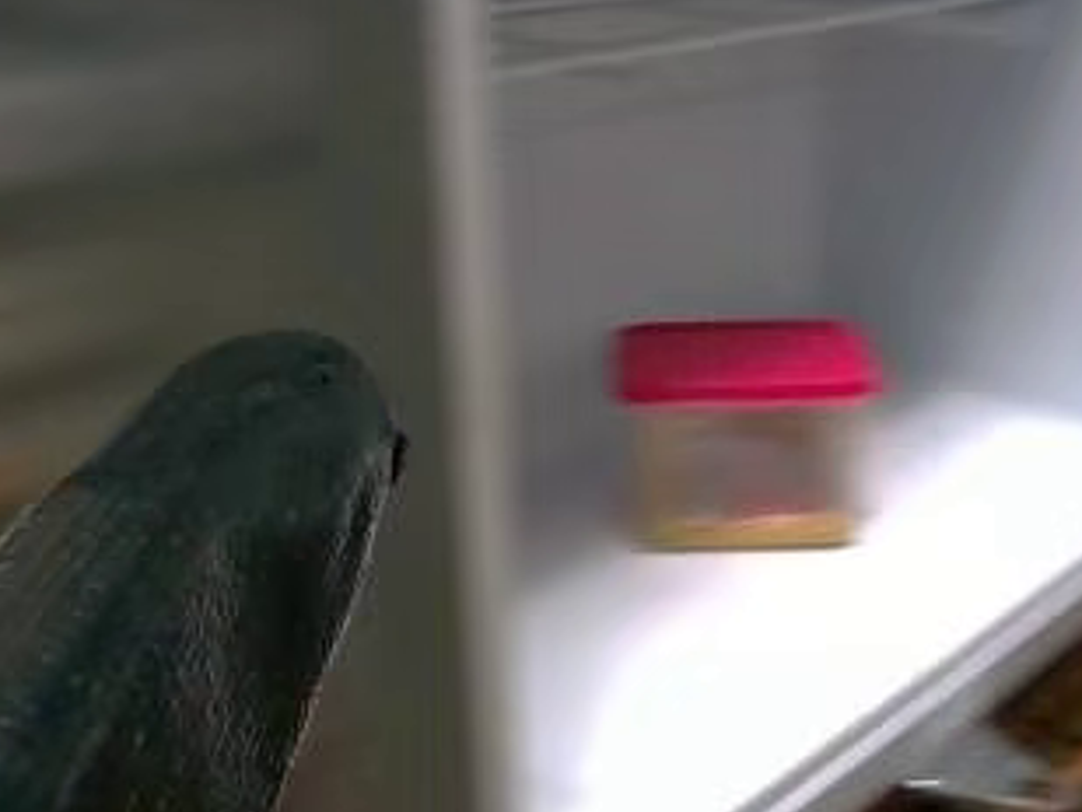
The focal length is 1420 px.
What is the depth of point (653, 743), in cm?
38.7
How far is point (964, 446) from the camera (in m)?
0.548
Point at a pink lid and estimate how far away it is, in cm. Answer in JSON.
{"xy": [747, 358], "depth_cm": 47.7}
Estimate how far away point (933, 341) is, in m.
0.598
